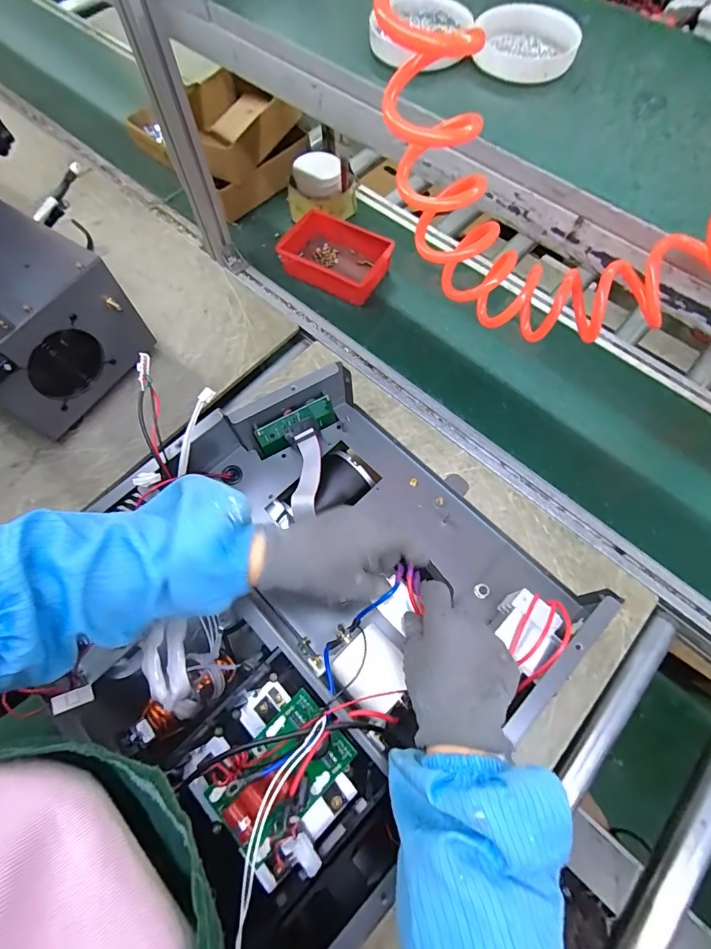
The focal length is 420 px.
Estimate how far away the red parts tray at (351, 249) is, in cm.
83.2
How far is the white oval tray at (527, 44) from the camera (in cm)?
43.9
